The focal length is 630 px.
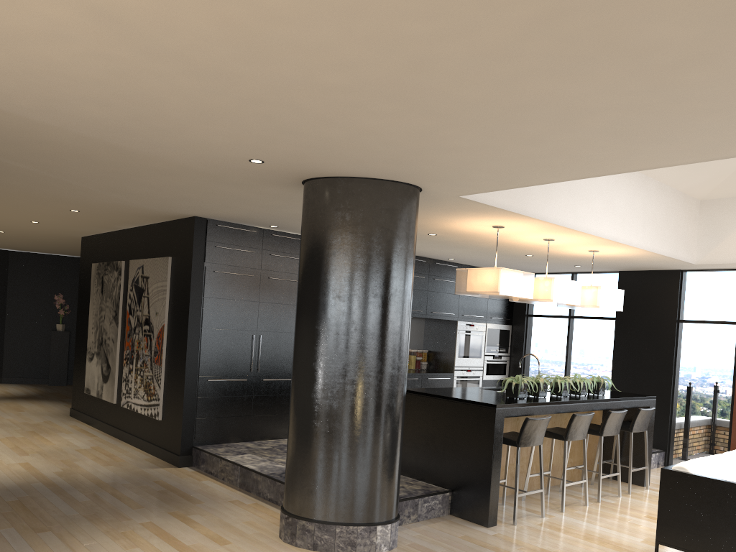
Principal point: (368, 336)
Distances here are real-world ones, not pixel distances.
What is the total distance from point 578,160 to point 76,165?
3.63 metres

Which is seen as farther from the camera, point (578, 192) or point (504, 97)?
point (578, 192)

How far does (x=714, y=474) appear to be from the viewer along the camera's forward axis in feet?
16.3

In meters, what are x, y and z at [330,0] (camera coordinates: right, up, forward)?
(-0.13, 1.12, 2.10)

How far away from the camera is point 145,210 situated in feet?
22.2

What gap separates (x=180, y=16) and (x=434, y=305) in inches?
290

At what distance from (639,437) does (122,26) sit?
6.99 metres

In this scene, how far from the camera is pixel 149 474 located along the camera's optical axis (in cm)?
654

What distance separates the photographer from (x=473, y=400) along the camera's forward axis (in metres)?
5.65

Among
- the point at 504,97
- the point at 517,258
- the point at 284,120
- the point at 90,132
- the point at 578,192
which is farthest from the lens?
the point at 517,258

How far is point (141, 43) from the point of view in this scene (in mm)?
2540

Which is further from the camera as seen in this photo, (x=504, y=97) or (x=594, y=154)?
(x=594, y=154)

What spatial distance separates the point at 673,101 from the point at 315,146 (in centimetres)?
199

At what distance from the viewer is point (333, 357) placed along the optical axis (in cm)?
462

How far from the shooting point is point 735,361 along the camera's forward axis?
27.0 ft

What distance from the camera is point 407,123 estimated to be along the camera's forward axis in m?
3.32

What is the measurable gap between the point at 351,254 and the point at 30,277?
10993 millimetres

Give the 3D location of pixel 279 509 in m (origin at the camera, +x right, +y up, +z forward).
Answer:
(-0.79, -1.53, 5.61)

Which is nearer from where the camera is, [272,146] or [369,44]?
[369,44]

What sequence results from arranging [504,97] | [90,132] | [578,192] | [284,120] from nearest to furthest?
[504,97] → [284,120] → [90,132] → [578,192]

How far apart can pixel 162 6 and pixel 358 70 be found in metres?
0.81

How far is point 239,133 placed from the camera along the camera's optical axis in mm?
3687

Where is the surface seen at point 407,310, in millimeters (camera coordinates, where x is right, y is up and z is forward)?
(294, 200, 4757)
